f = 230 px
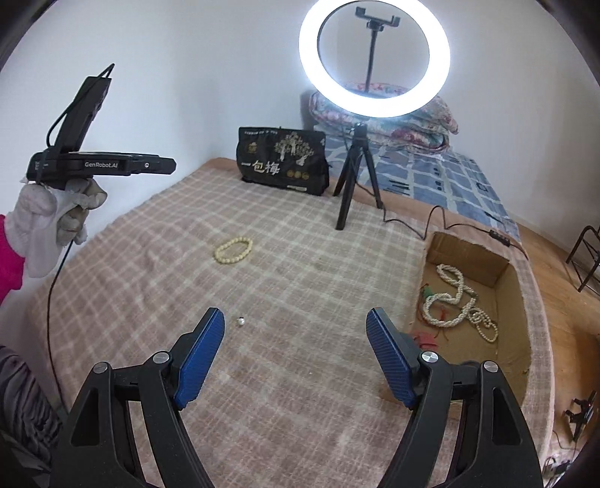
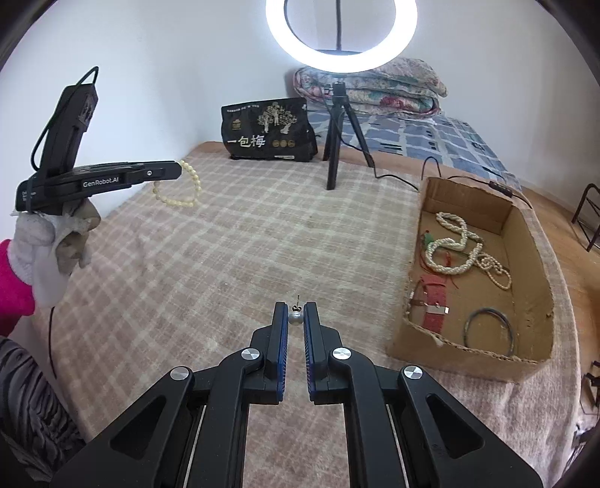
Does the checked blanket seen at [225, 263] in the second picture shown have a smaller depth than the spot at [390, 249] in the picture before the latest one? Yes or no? Yes.
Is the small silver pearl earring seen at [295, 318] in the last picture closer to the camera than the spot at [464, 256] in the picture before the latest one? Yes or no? Yes.
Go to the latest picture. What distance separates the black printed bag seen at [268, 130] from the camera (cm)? 48.1
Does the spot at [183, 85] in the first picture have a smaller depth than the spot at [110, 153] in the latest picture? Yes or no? No.
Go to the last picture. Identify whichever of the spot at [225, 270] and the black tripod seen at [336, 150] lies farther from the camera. black tripod seen at [336, 150]
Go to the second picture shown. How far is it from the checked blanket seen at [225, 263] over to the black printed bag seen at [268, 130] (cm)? 35.1
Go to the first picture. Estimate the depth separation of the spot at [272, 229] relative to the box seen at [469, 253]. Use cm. 12.3
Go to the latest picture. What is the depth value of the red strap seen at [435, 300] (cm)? 15.0
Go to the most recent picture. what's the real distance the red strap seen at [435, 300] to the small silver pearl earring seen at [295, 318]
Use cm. 11.0
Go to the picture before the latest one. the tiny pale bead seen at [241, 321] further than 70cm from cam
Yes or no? No.
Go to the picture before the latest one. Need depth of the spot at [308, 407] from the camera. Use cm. 19.3
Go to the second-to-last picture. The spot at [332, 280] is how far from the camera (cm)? 32.6
